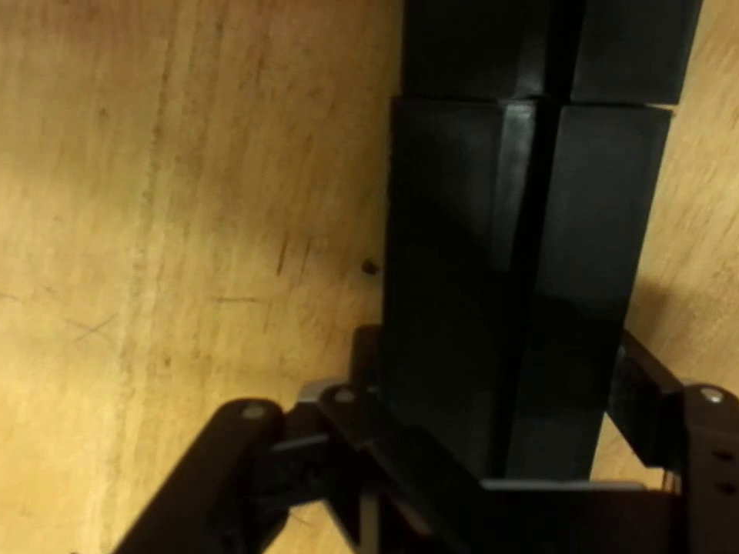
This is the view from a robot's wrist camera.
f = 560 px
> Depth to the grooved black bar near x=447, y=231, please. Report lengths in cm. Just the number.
13
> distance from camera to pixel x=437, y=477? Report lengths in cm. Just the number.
9
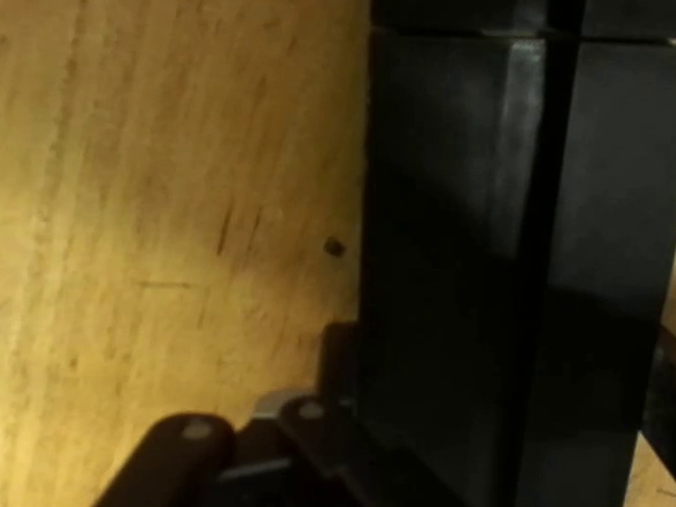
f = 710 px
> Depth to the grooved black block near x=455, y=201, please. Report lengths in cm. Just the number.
13
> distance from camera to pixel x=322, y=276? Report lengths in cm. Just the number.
16
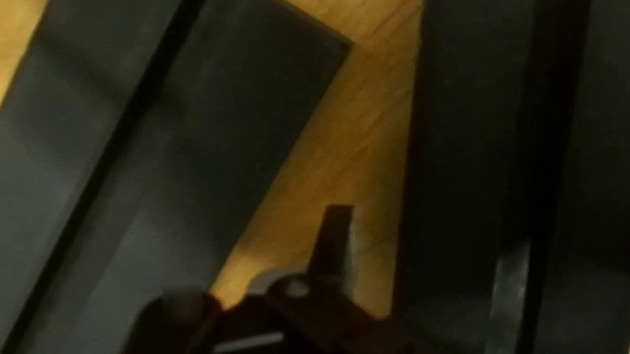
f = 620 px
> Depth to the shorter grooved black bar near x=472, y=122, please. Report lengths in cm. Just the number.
14
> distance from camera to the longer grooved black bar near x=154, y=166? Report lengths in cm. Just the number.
16
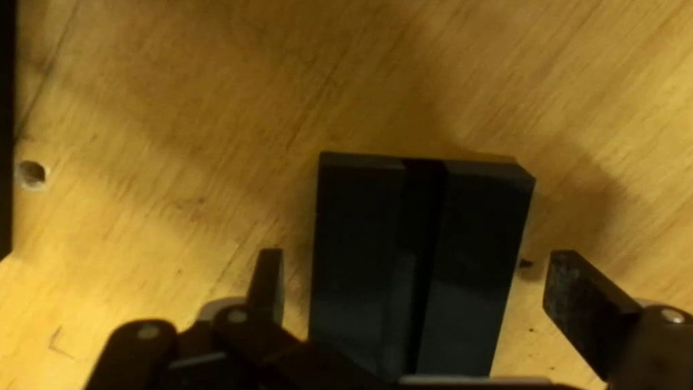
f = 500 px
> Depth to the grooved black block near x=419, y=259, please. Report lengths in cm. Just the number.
17
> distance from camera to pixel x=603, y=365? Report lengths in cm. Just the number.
13
